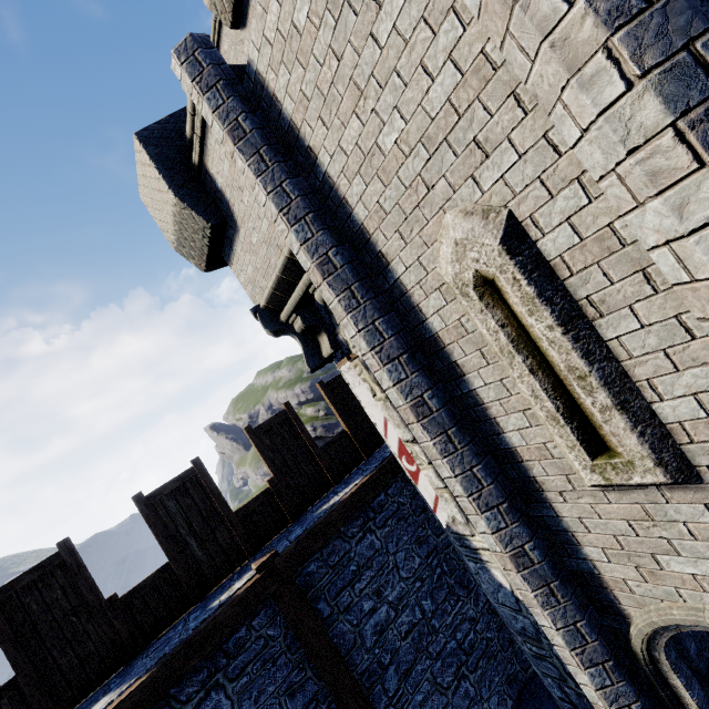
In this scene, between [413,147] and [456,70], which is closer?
[456,70]

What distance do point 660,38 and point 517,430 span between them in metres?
3.09

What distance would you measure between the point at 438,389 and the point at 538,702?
6.72 metres

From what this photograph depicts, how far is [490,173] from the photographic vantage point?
9.18 ft

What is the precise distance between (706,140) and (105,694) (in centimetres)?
787

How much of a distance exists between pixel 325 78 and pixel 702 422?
4.37 meters

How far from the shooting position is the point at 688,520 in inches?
113

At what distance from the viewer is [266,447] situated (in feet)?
23.4

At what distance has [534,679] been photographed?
22.2 feet

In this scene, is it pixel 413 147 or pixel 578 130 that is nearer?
pixel 578 130

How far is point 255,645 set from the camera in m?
5.15

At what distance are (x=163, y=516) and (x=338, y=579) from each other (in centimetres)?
315

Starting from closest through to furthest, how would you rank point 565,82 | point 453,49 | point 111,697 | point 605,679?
point 565,82, point 453,49, point 605,679, point 111,697

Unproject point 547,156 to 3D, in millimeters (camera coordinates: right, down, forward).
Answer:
(1349, -1380, 2475)

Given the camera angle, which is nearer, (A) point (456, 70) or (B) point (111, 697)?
(A) point (456, 70)

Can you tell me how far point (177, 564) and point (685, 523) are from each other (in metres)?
6.67

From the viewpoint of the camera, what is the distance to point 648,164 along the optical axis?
5.68 ft

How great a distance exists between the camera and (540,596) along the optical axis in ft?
12.7

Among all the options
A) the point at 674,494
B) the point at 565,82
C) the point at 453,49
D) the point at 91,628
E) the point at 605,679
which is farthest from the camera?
the point at 91,628

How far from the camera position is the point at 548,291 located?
2.79 m

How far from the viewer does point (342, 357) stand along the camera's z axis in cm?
571

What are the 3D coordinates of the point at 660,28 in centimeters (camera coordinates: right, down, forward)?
(137, -146, 159)

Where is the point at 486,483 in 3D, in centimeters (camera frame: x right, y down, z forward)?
(146, 142, 390)
